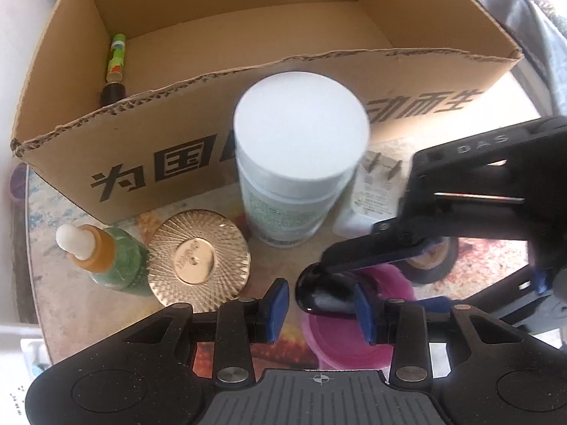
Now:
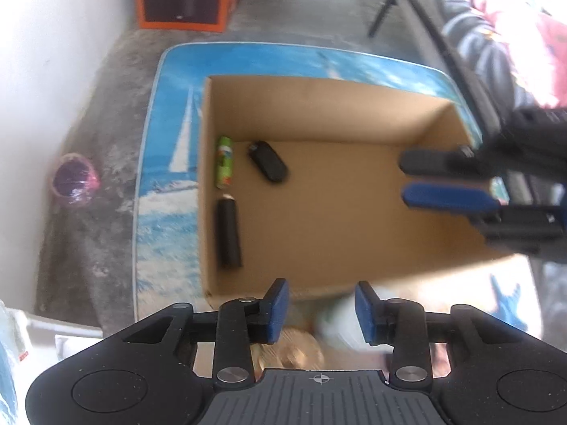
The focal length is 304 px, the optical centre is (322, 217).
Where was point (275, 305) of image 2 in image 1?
on the gripper
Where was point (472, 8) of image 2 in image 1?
out of view
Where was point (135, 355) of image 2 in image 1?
on the gripper
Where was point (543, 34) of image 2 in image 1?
out of view
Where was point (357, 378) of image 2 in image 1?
on the gripper
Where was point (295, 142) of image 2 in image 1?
[202, 18]
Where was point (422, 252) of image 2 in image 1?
hidden
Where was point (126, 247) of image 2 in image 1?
hidden
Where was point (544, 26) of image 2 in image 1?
out of view
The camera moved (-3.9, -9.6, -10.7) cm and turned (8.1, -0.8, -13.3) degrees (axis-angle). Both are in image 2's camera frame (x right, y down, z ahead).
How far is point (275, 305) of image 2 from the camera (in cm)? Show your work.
Match in image 1: it moves with the camera, so can't triangulate
Depth by eye ≈ 10.5 cm
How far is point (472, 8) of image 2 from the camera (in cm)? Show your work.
Match in image 1: out of view, so can't triangulate
Depth by eye ≈ 67.4 cm
